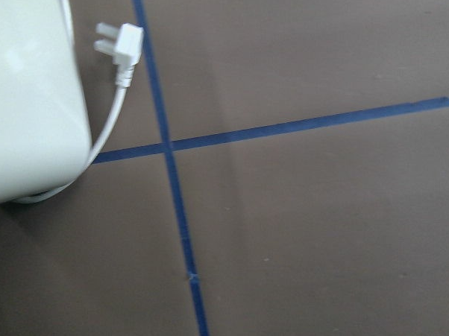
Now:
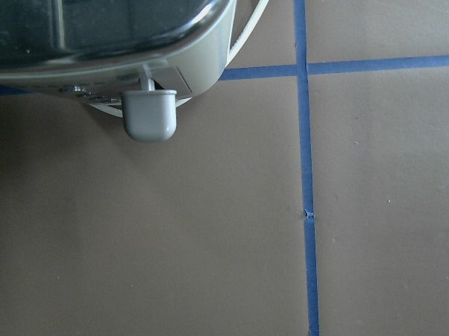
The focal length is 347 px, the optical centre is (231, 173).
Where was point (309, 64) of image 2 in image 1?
[173, 141]
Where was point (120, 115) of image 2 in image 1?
[18, 203]
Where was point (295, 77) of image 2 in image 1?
[162, 154]
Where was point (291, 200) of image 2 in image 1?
[175, 264]
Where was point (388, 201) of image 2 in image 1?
[266, 260]
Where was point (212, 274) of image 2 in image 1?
[114, 332]
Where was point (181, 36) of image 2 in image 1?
out of view
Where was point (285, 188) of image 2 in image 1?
[167, 253]
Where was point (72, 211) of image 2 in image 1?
out of view
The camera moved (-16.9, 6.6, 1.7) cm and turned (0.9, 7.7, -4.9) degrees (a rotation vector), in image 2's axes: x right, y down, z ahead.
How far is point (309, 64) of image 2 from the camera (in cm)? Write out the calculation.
Match in image 1: (173, 141)
Lens distortion: small
Without the rotation = (173, 141) rotated by (-0.9, -7.7, 4.9) degrees = (127, 139)
Parallax in x = 127 - 309 = -182 px
Pixels from centre = 127 - 231 = -104 px
Depth = (focal length * move right - pixels from centre * move ahead) / parallax = (347 * (-16.9) - (-104) * 1.7) / (-182) = (-5864.3 - (-176.8)) / (-182) = -5687.5 / (-182) = 31.2 cm
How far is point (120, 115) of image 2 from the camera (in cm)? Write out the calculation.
Match in image 1: (18, 203)
Lens distortion: small
Without the rotation = (18, 203) rotated by (-0.9, -7.7, 4.9) degrees = (-55, 189)
Parallax in x = -55 - 120 = -175 px
Pixels from centre = -55 - 231 = -286 px
Depth = (focal length * move right - pixels from centre * move ahead) / parallax = (347 * (-16.9) - (-286) * 1.7) / (-175) = (-5864.3 - (-486.2)) / (-175) = -5378.1 / (-175) = 30.7 cm
